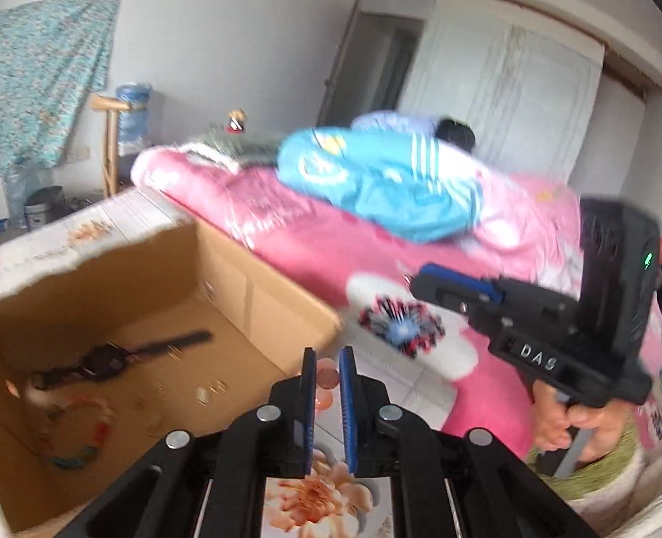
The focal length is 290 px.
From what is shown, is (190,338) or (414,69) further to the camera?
(414,69)

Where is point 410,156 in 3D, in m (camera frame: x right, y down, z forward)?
(0.216, -0.308, 0.734)

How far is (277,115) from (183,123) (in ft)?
3.02

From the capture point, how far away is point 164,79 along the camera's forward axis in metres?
1.45

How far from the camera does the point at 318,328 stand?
0.798ft

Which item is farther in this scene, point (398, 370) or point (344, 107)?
point (344, 107)

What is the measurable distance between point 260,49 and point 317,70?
761mm

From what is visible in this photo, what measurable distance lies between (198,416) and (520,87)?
2785 mm

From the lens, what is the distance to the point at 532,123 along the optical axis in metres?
1.74

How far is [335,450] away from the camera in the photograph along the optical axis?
23.8 cm

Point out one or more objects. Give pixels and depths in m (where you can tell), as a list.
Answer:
- coloured bracelet (77, 447)
- fluffy white cloth (645, 528)
- cardboard box (276, 300): 0.267 m
- black watch (115, 357): 0.230 m

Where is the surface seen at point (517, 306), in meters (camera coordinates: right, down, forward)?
(0.134, 0.024, 0.177)

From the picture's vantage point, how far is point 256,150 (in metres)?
0.82

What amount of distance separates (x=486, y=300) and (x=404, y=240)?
505 mm

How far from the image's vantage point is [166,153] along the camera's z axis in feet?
2.37

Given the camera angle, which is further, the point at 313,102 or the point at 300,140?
the point at 313,102

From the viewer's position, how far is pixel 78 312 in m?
0.22

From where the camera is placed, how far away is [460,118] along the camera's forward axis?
212.5 centimetres
